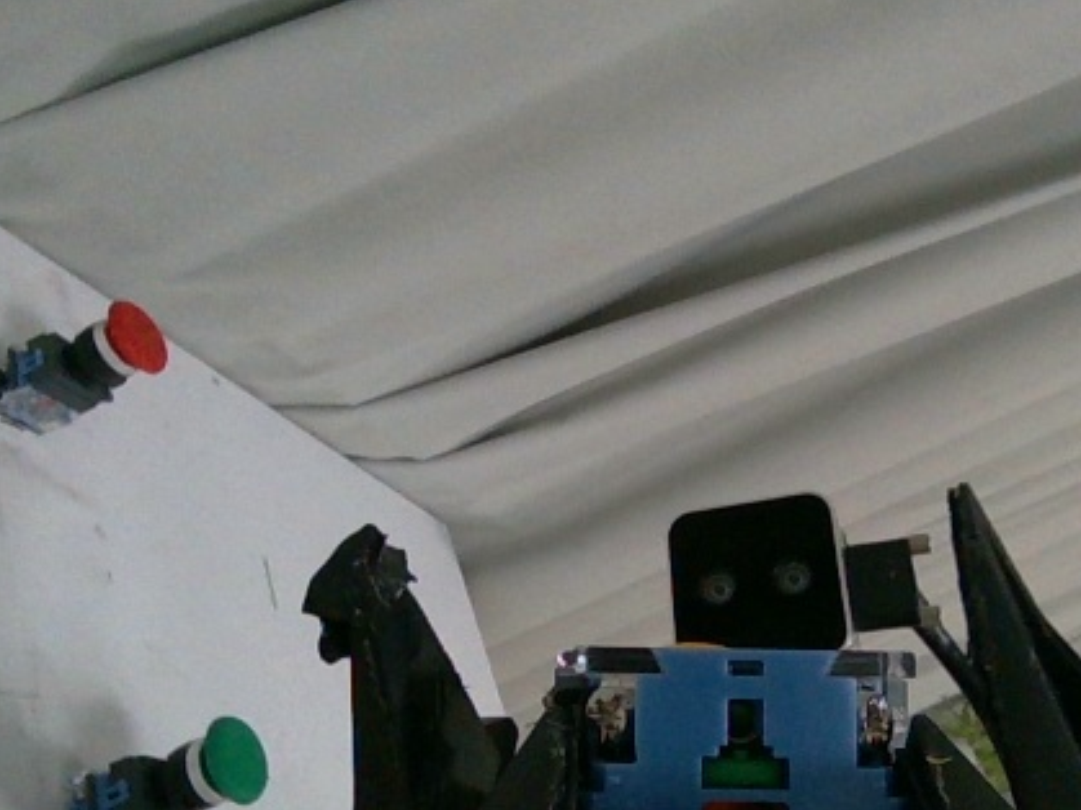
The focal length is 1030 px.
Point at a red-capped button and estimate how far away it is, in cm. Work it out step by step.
Pixel: (132, 334)
Edges: (109, 312), (164, 366)
Apparent size = sqrt((164 - 109)^2 + (366 - 312)^2) = 77 px
True size ≈ 3.4 cm
Distance = focal length * true size / apparent size = 1030 * 3.4 / 77 = 45.5 cm
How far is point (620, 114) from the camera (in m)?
0.58
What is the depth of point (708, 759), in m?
0.09
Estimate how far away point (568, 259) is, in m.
0.68
